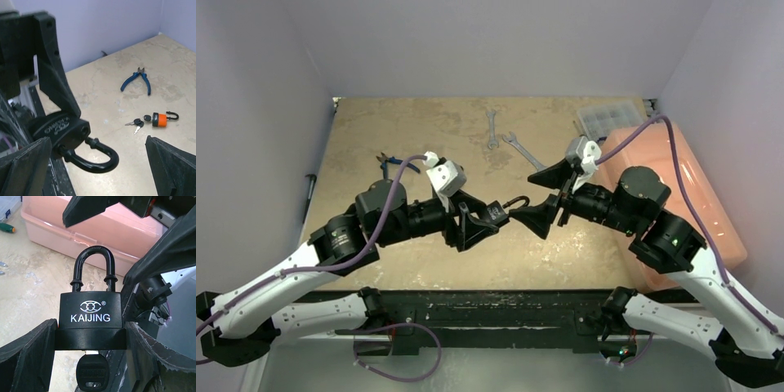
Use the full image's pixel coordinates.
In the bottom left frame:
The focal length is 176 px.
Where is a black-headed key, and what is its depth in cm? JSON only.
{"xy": [90, 371], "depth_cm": 13.8}
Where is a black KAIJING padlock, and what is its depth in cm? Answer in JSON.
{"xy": [90, 312], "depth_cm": 13.7}
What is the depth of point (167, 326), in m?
0.588
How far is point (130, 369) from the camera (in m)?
0.114
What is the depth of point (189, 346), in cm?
57.0
